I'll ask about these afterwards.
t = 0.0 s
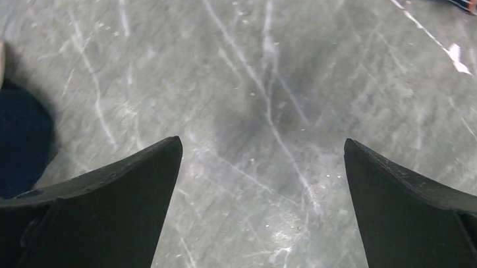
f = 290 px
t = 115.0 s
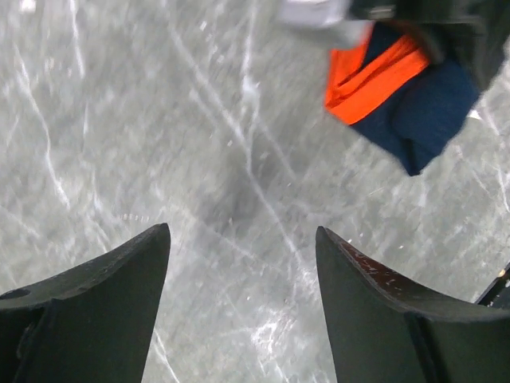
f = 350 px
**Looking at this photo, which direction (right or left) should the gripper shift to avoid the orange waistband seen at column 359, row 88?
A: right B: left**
B

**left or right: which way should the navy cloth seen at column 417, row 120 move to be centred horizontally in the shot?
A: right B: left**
B

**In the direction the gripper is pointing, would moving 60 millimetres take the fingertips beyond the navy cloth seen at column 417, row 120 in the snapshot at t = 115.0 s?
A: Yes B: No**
B

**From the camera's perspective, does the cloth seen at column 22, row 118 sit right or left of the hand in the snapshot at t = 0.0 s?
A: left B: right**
A

